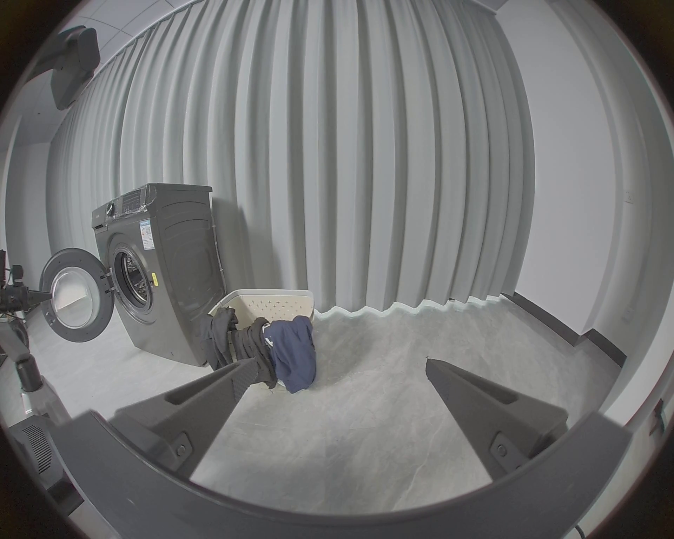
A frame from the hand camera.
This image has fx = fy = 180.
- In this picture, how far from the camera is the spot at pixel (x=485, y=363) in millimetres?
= 707
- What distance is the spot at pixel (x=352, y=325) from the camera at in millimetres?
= 1099
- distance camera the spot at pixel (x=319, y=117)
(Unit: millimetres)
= 797
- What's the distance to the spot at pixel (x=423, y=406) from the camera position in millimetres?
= 561
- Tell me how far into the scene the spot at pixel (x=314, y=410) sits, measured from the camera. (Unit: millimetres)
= 576
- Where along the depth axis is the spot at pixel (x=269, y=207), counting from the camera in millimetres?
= 1034
